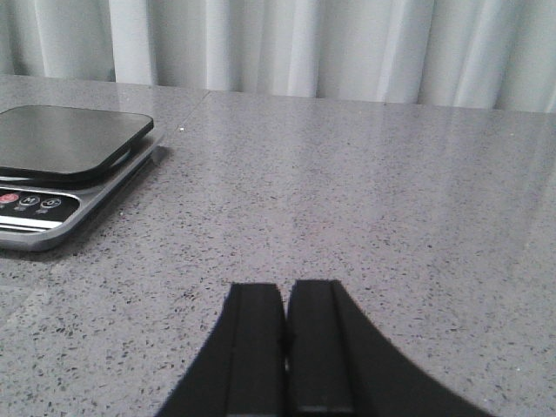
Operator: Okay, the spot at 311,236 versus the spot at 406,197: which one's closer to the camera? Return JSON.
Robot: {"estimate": "spot at 311,236"}
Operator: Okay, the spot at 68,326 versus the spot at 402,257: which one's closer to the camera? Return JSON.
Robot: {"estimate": "spot at 68,326"}
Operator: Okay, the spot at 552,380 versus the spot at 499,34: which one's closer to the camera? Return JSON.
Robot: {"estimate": "spot at 552,380"}
